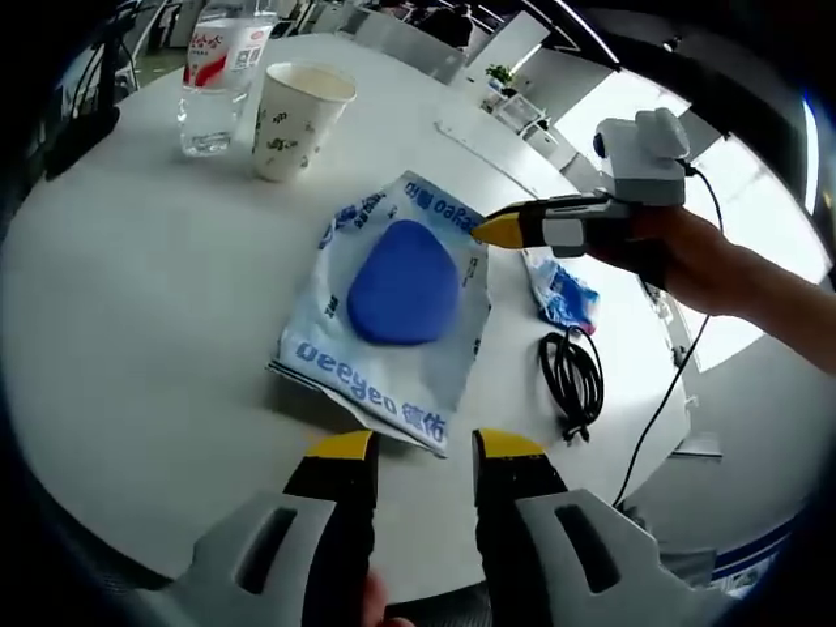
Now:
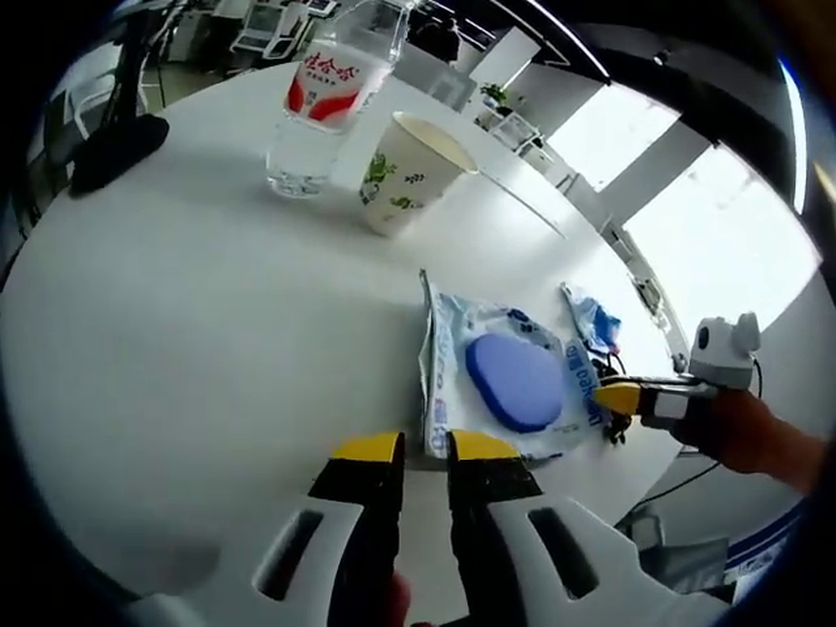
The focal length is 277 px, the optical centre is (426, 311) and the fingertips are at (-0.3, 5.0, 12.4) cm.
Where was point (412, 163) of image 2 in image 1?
[277, 105]
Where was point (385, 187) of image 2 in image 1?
[263, 132]
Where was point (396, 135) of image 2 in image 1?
[268, 84]
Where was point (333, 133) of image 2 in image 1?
[220, 94]
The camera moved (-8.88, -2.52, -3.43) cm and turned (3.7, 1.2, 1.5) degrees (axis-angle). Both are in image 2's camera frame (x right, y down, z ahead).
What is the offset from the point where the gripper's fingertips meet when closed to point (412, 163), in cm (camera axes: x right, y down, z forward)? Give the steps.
Match in image 1: (277, 105)
Lens distortion: too large to triangulate
Depth by eye ≈ 15.4 cm
Right of the camera ≈ -0.9 cm
Down from the camera ≈ -9.2 cm
Offset = (right, down, depth) - fingertips = (-0.9, -9.2, 15.4) - (-0.3, 5.0, 12.4) = (-0.6, -14.2, 3.0) cm
Between the fingers? no
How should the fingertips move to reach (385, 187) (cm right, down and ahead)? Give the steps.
Match in image 1: (263, 132)
Lens distortion: too large to triangulate
Depth by eye ≈ 17.1 cm
Right of the camera ≈ -2.7 cm
Down from the camera ≈ -8.3 cm
Offset = (right, down, depth) - fingertips = (-2.7, -8.3, 17.1) - (-0.3, 5.0, 12.4) = (-2.4, -13.3, 4.7) cm
Between the fingers? no
